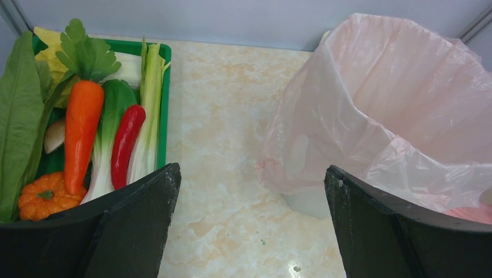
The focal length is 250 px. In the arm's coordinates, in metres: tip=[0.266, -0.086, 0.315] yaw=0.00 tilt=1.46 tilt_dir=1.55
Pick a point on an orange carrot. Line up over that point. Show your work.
Orange carrot: pixel (86, 99)
Where the gripper would land: (209, 254)
Offset right in the picture: about -0.210 m
Offset up in the picture: about 0.187 m
Picture right, in the arm's axes = (cos(yaw), sin(yaw)) = (cos(0.00), sin(0.00)) = (1.000, 0.000)
Picture up, in the arm's axes = (-sin(yaw), cos(yaw)) = (0.000, 1.000)
Move = offset right * picture right + offset up * picture up = -0.210 * (1.000, 0.000) + 0.187 * (0.000, 1.000) = (-0.210, 0.187) m
Target = tip + move = (0.266, -0.086) + (-0.210, 0.187) = (0.056, 0.101) m
Length of the move = sqrt((-0.210)^2 + 0.187^2) = 0.281 m
Lined up to begin with (within 0.02 m)? 0.281 >= 0.02, so no
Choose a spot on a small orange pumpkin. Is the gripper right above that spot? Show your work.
Small orange pumpkin: pixel (45, 199)
Where the gripper would land: (209, 254)
Offset right in the picture: about -0.228 m
Offset up in the picture: about 0.049 m
Picture right, in the arm's axes = (cos(yaw), sin(yaw)) = (cos(0.00), sin(0.00)) = (1.000, 0.000)
Picture up, in the arm's axes = (-sin(yaw), cos(yaw)) = (0.000, 1.000)
Move = offset right * picture right + offset up * picture up = -0.228 * (1.000, 0.000) + 0.049 * (0.000, 1.000) = (-0.228, 0.049) m
Target = tip + move = (0.266, -0.086) + (-0.228, 0.049) = (0.038, -0.037) m
Length of the move = sqrt((-0.228)^2 + 0.049^2) = 0.233 m
Lined up (within 0.02 m)? 0.233 >= 0.02, so no
